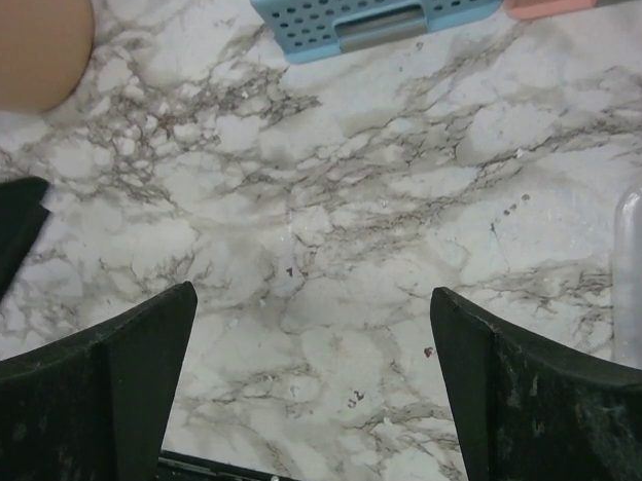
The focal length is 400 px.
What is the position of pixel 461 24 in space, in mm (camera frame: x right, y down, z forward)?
(124, -191, 352)

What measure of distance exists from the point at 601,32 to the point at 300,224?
0.298 metres

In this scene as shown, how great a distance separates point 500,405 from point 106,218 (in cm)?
52.5

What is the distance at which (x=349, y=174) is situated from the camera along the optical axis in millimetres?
388

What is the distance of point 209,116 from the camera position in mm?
452

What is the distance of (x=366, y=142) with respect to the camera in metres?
0.383

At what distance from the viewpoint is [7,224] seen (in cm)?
19.5

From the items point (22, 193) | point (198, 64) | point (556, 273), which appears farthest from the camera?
point (198, 64)

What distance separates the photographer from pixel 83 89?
52.8cm

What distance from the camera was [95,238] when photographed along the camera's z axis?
513 mm

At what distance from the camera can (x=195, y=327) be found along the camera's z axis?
1.480 feet

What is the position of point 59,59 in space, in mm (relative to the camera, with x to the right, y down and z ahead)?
(-318, -220, 489)

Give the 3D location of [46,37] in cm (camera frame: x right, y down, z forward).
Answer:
(-31.6, -23.4, 46.6)

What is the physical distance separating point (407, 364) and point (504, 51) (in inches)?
11.21

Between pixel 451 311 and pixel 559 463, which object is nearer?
pixel 559 463

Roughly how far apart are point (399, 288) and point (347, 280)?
0.166 feet

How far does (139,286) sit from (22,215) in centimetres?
30.0

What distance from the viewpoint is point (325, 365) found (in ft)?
1.287

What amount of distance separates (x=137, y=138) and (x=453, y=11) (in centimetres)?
37.5

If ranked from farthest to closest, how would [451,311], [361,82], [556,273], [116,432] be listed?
[361,82], [556,273], [451,311], [116,432]

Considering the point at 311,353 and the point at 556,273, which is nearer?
the point at 556,273

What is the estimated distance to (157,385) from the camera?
0.390ft

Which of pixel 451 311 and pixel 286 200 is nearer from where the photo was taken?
pixel 451 311
